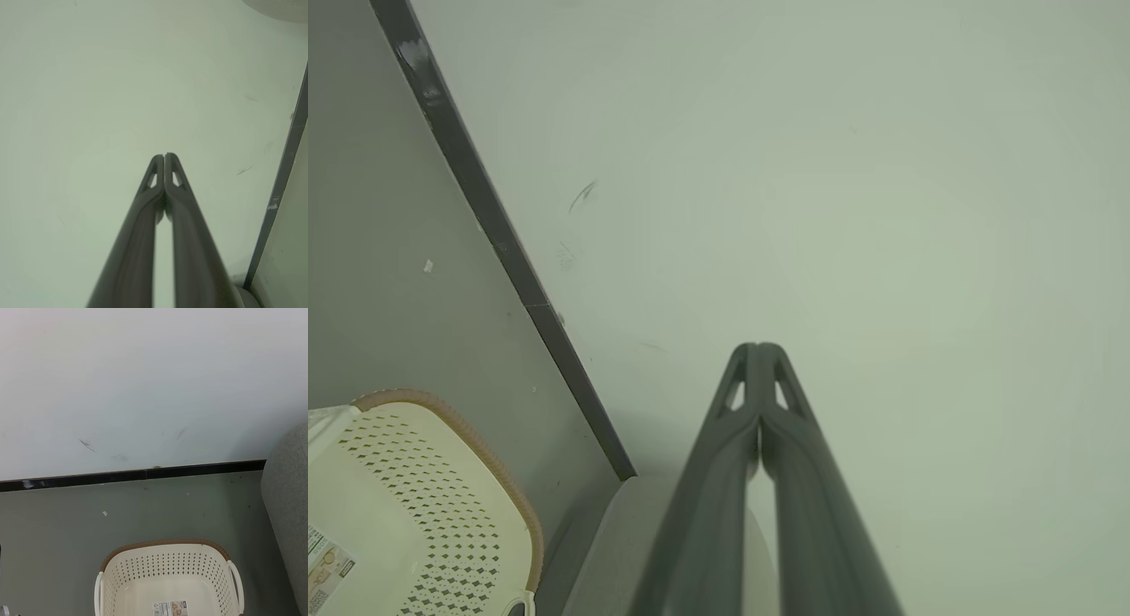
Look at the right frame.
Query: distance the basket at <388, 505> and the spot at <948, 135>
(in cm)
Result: They're about 70.6 centimetres apart.
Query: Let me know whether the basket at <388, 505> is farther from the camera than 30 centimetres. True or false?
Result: True
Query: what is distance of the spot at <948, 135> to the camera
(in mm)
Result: Roughly 425 millimetres.
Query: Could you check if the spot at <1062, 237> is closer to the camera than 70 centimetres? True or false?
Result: True
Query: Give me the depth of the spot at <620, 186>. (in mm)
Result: Approximately 541 millimetres.
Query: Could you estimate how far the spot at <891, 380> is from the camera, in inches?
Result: Somewhere near 23.8 inches.
